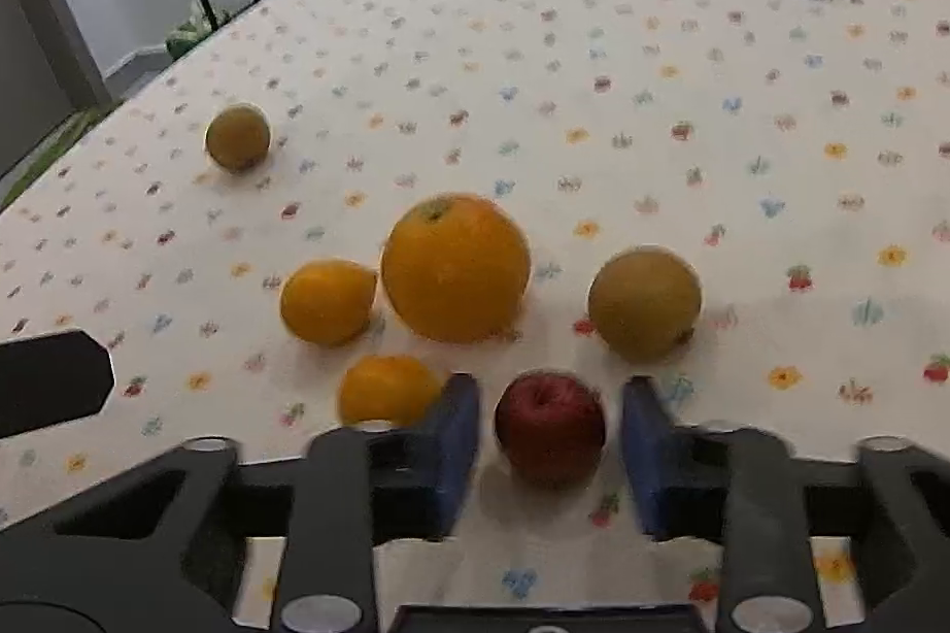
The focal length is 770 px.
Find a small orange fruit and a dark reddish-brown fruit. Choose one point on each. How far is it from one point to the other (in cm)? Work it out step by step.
Small orange fruit: pixel (454, 266), depth ≈ 18.7 cm
Dark reddish-brown fruit: pixel (546, 424), depth ≈ 15.3 cm
Offset in the image plane ≈ 3.7 cm
Depth offset = 18.7 − 15.3 = 3.4 cm
Total distance = √(offset in the image plane² + depth offset²) = √(3.7² + 3.4²) = 5.0 cm
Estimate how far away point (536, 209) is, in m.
0.24
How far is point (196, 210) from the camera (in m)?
0.29
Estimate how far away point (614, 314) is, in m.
0.18
